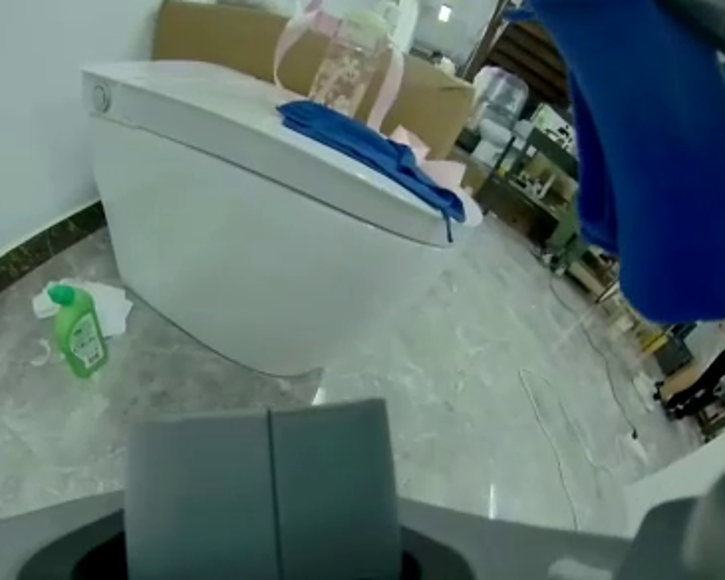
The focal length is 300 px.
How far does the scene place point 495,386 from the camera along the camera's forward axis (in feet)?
3.47

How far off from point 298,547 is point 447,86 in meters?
0.79

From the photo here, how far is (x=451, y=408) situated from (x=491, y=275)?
3.633ft

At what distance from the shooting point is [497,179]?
2998 mm

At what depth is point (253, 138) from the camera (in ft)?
1.07

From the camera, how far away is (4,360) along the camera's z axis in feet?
1.02

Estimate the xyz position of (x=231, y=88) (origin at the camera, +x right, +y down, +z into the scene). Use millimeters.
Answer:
(-192, -355, 441)

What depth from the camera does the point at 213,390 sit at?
0.54m

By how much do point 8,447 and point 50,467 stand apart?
98 millimetres

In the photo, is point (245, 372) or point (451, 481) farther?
point (451, 481)

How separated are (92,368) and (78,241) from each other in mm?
471

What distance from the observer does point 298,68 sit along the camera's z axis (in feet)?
2.07

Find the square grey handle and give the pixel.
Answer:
[261,499]

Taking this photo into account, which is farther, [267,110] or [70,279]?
[70,279]

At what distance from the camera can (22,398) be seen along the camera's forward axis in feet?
0.97

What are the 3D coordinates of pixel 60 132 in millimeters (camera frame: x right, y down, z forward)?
(-651, -421, 437)

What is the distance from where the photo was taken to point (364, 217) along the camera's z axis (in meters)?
0.37
